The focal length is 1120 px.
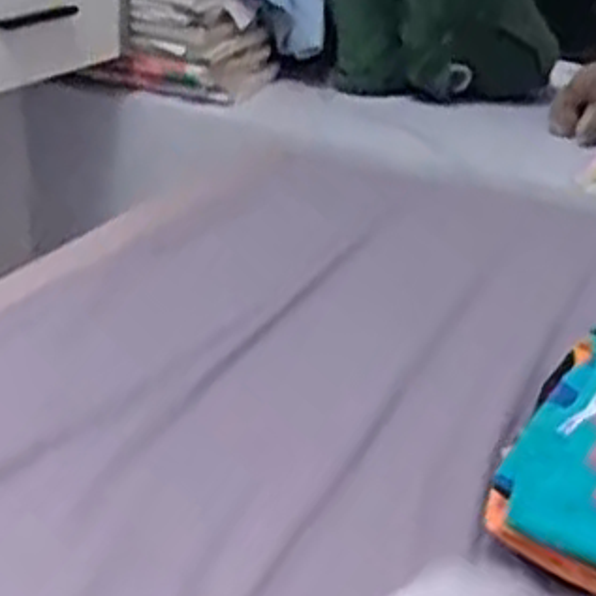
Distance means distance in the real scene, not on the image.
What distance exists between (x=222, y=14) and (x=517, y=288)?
57.0 centimetres

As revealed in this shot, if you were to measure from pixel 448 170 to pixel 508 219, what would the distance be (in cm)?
10.5

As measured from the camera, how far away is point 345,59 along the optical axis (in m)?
1.766

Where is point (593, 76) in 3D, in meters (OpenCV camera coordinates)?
(0.411, -0.308, 1.559)

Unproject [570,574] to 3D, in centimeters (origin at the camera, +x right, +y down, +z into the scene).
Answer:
(18.6, 18.9, 75.2)

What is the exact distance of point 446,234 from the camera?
1586mm

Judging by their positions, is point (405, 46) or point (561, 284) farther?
point (405, 46)

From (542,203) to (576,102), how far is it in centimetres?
23.7

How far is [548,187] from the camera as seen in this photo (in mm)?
1446

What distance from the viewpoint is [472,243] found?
1.582m

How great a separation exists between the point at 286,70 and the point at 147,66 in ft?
0.877

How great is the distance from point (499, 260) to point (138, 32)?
598mm

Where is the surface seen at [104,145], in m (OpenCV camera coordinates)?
(-0.288, -0.227, 1.710)

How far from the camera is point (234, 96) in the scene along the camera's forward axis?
1638mm

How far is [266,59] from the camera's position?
1.736m

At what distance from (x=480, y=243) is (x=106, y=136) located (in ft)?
1.900

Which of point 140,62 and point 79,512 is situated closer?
point 79,512

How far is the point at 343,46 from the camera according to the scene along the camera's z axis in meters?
1.758

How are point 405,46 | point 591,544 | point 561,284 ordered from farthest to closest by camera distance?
1. point 405,46
2. point 561,284
3. point 591,544

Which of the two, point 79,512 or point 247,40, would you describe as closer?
point 79,512

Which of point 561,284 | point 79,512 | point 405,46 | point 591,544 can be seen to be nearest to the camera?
point 591,544

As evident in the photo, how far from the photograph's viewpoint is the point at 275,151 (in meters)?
1.609

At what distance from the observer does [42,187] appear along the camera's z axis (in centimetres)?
172.2
